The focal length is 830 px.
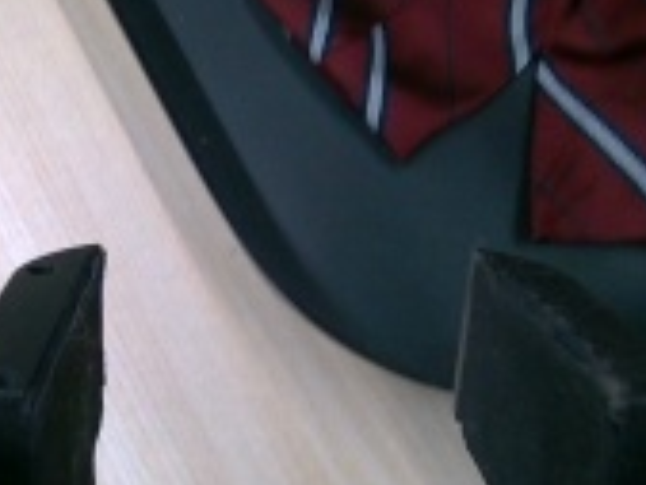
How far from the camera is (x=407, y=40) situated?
0.221m

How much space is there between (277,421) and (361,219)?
2.26 inches

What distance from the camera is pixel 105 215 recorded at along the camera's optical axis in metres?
0.220

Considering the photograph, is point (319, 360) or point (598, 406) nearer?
point (598, 406)

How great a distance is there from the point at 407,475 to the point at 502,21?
120mm

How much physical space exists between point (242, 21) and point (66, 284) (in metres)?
0.150

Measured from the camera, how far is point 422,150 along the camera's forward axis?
0.737 ft

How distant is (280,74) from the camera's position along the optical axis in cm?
22.5

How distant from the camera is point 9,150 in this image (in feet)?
0.722

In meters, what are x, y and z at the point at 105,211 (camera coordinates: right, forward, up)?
(-0.059, 0.220, 0.008)

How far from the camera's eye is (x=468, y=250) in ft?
0.731

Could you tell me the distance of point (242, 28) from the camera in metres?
0.225

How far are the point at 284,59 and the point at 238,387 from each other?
3.49 inches

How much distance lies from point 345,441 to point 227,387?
0.034 meters

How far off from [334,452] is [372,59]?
0.335 feet

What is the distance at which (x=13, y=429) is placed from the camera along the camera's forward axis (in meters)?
0.067

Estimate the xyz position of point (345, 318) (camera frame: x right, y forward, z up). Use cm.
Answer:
(0.5, 21.9, -2.0)

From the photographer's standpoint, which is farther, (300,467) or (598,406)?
(300,467)

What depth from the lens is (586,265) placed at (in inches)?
8.81

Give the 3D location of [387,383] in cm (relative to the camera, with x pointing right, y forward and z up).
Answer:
(1.6, 22.0, -3.7)

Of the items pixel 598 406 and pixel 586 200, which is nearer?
pixel 598 406
